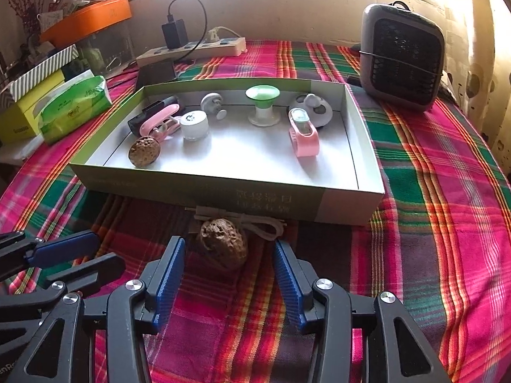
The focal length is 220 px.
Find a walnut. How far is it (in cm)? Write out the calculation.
Pixel: (220, 237)
Edge pixels: (212, 220), (237, 267)
Apparent size = √((237 - 212)² + (267 - 220)²) = 53 px
Physical size ≈ 2.9 cm
Distance from the camera = focal length × physical size / apparent size = 220 × 2.9 / 53 = 12.0 cm
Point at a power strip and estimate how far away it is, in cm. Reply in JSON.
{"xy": [228, 46], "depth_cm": 37.5}
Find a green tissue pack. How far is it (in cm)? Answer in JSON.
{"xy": [86, 99], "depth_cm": 27.8}
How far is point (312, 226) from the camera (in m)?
0.136
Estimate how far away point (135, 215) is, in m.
0.163
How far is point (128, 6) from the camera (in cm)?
43.3
